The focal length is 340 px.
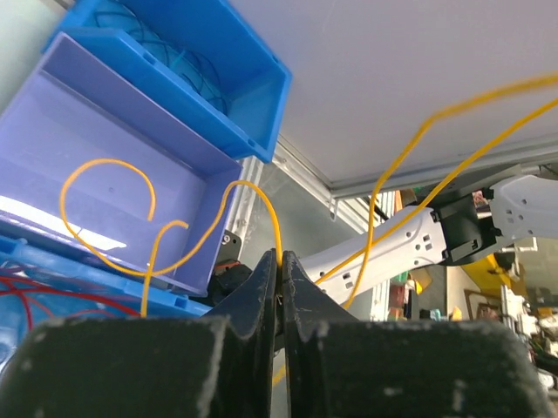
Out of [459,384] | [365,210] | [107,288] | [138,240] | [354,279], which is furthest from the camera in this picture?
[365,210]

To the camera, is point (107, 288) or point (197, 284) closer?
point (107, 288)

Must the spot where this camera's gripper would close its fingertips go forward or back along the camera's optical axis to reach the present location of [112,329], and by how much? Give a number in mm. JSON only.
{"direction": "back", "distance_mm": 116}

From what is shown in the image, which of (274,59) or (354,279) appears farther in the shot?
(274,59)

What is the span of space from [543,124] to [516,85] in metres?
0.085

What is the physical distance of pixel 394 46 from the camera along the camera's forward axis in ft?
1.363

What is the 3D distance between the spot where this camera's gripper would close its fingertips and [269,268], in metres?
0.037

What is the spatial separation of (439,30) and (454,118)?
0.154 m

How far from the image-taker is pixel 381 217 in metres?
0.835

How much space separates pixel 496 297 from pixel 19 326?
355.8 centimetres

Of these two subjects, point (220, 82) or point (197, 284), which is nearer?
point (197, 284)

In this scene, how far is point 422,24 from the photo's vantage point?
38.5cm

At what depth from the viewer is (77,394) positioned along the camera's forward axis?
0.030 m

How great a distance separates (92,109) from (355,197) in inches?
19.12

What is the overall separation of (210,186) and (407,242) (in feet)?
0.845

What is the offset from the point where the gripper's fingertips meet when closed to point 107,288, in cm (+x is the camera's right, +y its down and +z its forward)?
(-13.7, 4.4, 11.9)

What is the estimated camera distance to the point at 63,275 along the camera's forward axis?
9.45 inches

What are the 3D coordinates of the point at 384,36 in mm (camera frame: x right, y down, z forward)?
(122, -211, 405)

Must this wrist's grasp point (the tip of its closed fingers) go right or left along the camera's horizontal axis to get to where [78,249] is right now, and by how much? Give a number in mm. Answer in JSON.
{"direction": "left", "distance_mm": 168}

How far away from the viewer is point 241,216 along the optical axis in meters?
0.514

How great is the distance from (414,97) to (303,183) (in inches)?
9.60

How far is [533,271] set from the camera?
307.1 cm

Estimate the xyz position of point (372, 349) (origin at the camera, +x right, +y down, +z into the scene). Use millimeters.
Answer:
(9, 13, 32)

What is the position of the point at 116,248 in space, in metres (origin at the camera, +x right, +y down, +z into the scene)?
(-0.179, 0.040, 0.366)

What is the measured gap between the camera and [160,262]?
0.404 metres

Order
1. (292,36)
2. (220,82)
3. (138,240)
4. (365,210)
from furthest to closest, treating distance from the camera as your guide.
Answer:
(365,210)
(220,82)
(292,36)
(138,240)

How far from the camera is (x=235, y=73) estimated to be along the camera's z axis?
1.575 feet
